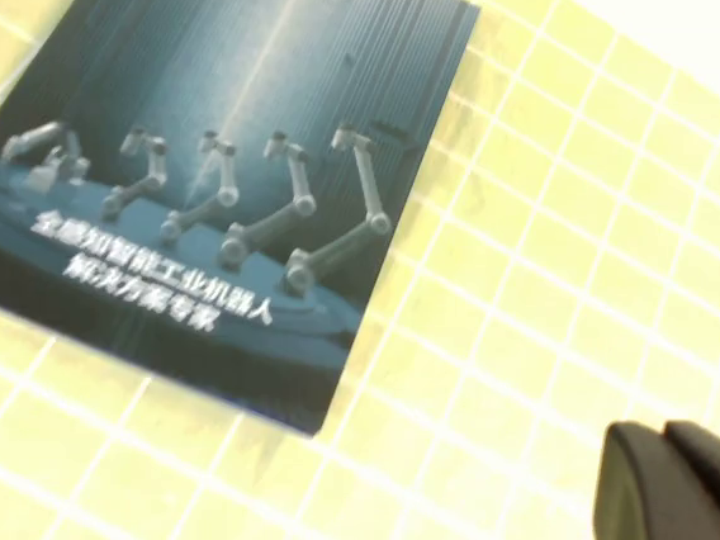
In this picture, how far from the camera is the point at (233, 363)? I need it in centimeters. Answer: 37.8 centimeters
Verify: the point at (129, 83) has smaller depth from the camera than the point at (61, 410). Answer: no
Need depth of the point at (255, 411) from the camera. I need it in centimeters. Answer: 37.3 centimeters
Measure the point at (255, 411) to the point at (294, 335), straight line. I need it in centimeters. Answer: 4.3 centimeters
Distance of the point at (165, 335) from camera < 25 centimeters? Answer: no
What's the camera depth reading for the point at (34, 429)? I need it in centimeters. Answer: 36.0 centimeters
